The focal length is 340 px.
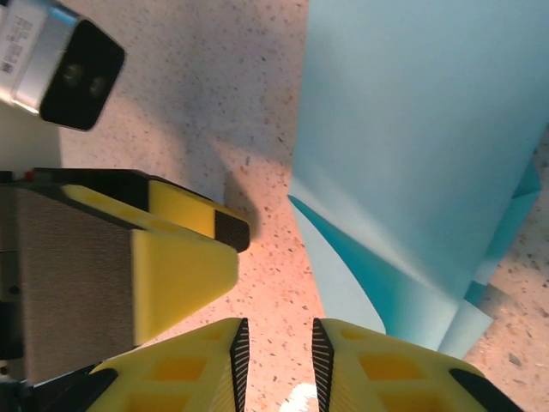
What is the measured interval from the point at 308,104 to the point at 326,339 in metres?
0.113

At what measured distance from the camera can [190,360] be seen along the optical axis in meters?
0.069

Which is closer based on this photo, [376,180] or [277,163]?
[376,180]

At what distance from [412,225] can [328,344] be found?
0.240 ft

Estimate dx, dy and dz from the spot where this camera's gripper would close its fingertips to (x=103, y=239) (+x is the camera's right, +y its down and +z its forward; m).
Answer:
(-0.050, -0.026, 0.001)

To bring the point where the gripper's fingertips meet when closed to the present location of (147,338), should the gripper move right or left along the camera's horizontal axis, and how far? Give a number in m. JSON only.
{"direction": "left", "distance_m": 0.039}

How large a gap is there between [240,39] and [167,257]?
13.7 centimetres

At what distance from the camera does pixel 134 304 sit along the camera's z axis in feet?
0.315

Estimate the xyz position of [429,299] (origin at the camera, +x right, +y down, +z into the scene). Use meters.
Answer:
(0.058, 0.034, 0.127)

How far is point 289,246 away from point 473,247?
8.5 cm

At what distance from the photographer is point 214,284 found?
0.113 meters

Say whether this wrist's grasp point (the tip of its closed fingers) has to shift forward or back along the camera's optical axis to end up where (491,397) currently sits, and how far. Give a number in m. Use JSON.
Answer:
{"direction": "back", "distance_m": 0.040}

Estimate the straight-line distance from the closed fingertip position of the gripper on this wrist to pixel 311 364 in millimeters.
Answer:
91

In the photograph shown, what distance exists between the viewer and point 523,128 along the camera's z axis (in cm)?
10.2

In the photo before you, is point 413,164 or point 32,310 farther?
point 413,164

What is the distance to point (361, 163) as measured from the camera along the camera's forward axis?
5.54 inches

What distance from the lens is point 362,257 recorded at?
145 millimetres

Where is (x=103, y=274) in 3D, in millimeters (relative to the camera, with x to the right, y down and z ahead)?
(-49, 18, 95)

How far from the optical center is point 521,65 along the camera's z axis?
3.95 inches

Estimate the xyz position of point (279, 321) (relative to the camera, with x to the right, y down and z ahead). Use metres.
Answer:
(0.002, 0.061, 0.184)

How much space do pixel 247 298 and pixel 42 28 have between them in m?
0.159

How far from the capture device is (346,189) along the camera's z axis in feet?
0.483

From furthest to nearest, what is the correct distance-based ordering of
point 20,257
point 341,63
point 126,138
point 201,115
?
point 126,138, point 201,115, point 341,63, point 20,257

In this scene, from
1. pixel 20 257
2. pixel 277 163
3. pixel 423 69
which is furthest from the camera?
pixel 277 163

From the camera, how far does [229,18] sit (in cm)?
18.7

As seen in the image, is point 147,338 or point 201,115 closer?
point 147,338

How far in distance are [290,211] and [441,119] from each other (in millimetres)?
81
